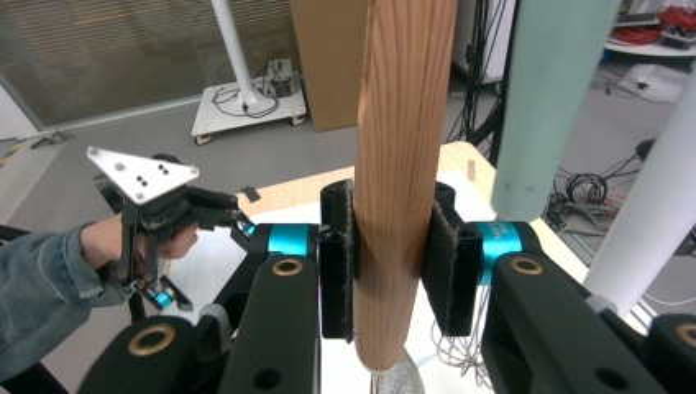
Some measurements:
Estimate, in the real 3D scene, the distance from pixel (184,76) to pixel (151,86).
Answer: 233 millimeters
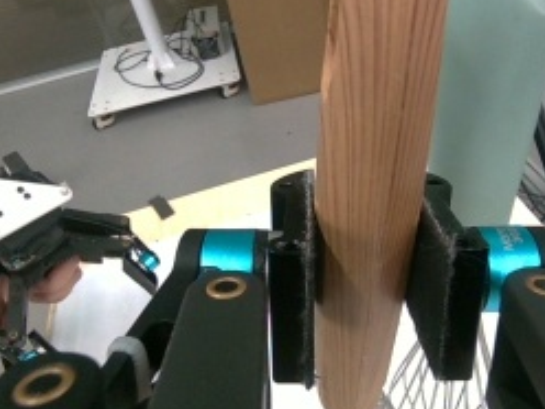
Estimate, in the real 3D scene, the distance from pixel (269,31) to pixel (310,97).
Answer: 317 millimeters
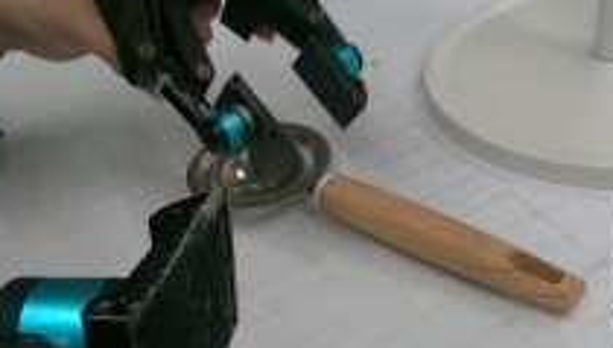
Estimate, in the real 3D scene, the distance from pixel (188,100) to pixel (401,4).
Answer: 267 millimeters
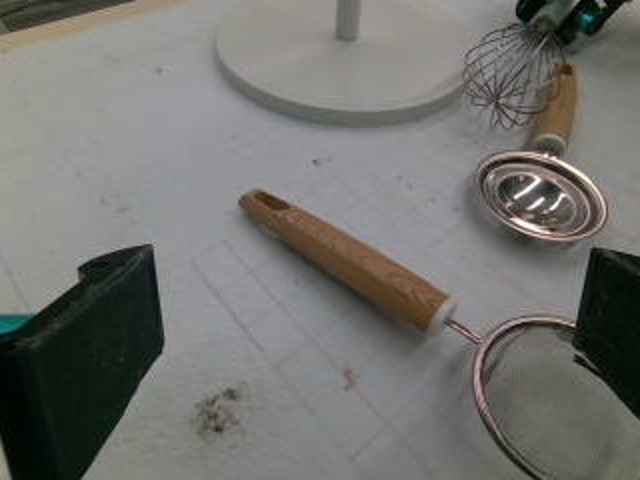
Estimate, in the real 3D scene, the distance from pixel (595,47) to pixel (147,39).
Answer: 391 millimeters
